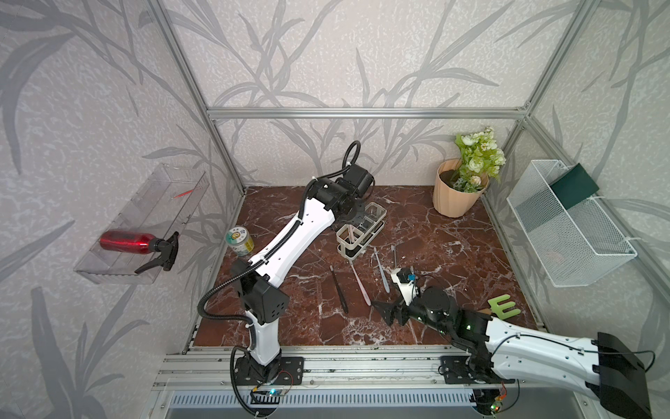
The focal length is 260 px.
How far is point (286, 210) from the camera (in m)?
1.16
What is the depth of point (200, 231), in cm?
96.2
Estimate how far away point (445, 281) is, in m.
0.94
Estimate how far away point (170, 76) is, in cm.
80.0
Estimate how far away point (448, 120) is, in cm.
101.5
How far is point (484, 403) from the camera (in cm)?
72.1
